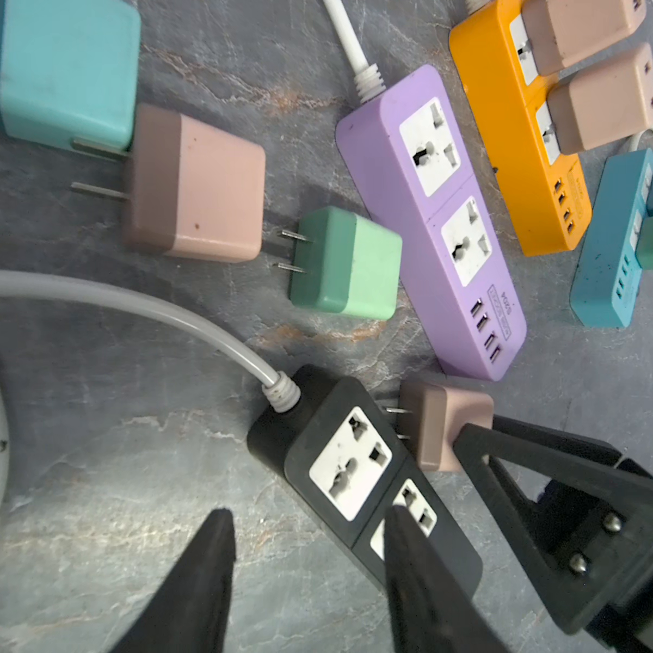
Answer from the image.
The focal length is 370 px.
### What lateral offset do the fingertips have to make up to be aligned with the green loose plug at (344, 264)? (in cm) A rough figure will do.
right: 2

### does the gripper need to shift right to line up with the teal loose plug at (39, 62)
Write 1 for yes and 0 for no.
0

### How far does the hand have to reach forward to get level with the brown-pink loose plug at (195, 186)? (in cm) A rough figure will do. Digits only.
7

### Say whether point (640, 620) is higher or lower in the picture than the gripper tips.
lower

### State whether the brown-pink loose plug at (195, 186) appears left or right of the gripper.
left

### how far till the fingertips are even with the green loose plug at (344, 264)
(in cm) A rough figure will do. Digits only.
9

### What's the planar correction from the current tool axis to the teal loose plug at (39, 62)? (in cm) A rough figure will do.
left: 7, up: 10

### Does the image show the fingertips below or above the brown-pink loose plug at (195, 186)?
below

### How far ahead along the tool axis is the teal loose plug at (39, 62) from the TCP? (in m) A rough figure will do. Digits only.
0.06

